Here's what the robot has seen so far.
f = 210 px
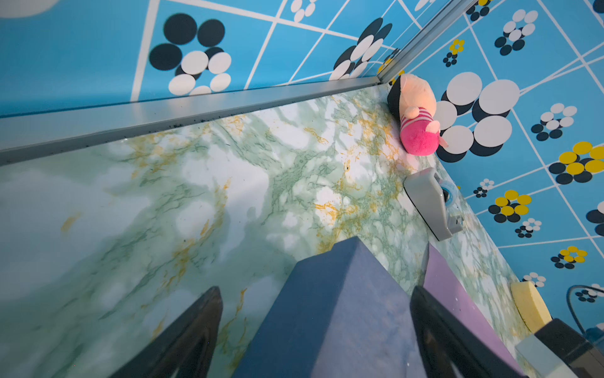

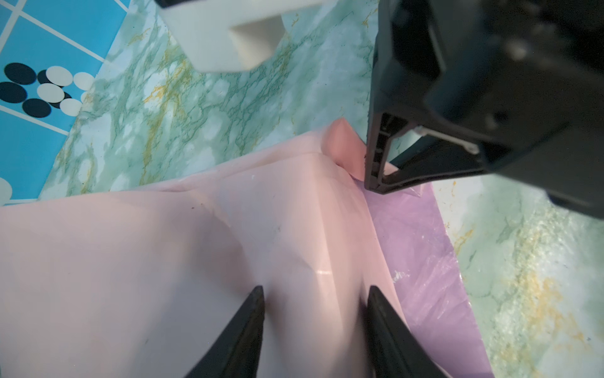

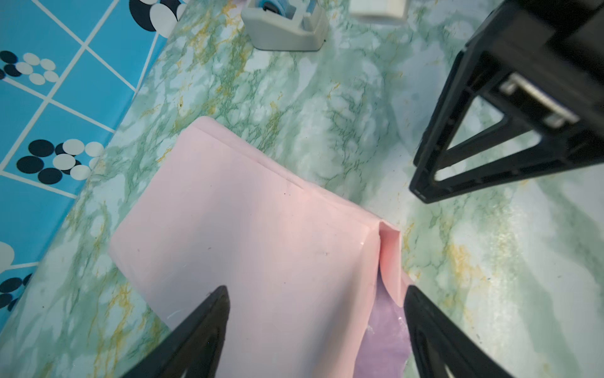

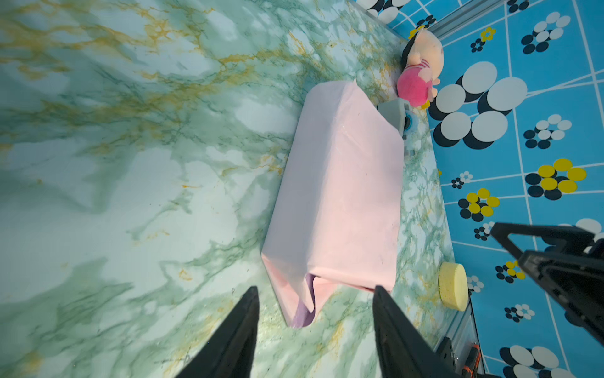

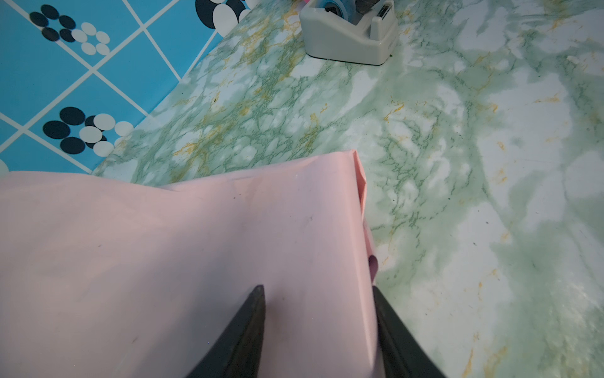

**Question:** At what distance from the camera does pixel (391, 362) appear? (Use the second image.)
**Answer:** around 2.6 inches

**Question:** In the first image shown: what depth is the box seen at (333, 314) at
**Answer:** around 4.2 inches

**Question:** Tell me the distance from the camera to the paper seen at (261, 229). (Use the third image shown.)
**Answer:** around 6.2 inches

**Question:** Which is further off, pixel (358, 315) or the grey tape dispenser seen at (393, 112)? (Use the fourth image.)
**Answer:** the grey tape dispenser seen at (393, 112)

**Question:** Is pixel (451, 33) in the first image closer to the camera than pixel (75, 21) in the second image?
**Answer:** no

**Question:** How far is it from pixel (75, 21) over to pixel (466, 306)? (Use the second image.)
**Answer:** around 21.2 inches

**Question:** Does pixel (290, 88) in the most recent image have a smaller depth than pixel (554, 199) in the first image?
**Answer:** yes

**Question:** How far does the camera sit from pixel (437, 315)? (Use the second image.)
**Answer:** around 5.3 inches

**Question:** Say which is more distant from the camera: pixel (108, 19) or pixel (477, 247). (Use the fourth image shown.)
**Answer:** pixel (477, 247)

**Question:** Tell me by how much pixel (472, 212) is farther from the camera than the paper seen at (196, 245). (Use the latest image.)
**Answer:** around 1.5 inches

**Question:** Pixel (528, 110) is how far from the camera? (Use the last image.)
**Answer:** around 7.0 inches

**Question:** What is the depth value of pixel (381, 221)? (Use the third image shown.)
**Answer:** around 5.8 inches

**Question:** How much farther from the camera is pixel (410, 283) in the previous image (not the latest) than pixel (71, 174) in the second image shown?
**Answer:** 6.0 inches

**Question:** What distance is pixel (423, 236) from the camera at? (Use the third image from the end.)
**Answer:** around 8.0 inches

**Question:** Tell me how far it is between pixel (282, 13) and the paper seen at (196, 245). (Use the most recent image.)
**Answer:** around 15.7 inches

